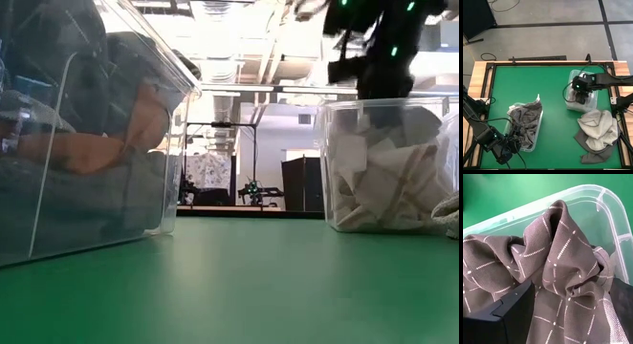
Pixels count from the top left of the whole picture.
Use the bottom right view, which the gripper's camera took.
Which way to the dark grey towel seen at (557, 259) from the tool tip, left or right?
left
How far must you still advance to be level with the dark grey towel seen at (557, 259)? I need it in millimetres. Leave out the unit.
25
Where does the dark grey towel seen at (557, 259) lie vertically with respect to the gripper's line of approach, according to the wrist camera? I need it in millimetres. Leave out the unit. Use signs: + is up.
+12
